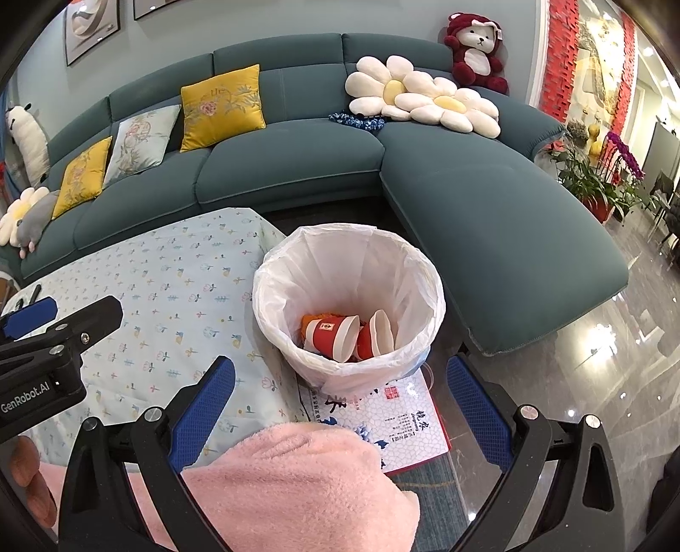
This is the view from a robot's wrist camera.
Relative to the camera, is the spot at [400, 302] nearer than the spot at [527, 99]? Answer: yes
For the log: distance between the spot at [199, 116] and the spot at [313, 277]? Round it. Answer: around 42 inches
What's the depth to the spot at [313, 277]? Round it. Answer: around 19 inches
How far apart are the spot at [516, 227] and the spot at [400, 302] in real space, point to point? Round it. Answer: around 15 inches
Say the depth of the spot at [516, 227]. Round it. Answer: around 21 inches
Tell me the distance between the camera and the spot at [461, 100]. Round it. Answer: around 39 inches
